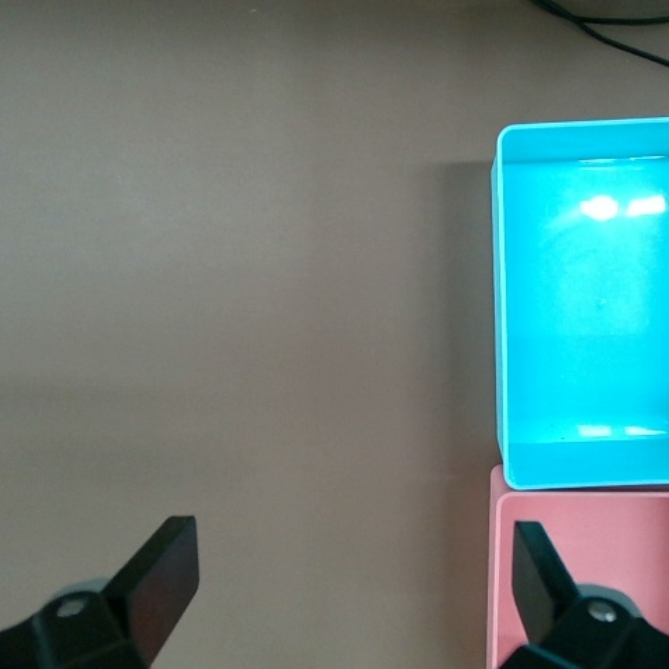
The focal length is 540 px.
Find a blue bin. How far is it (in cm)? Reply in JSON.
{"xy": [637, 226], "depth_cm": 55.6}
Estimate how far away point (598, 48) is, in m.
0.537
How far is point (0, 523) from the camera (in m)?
0.611
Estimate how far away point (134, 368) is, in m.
0.587
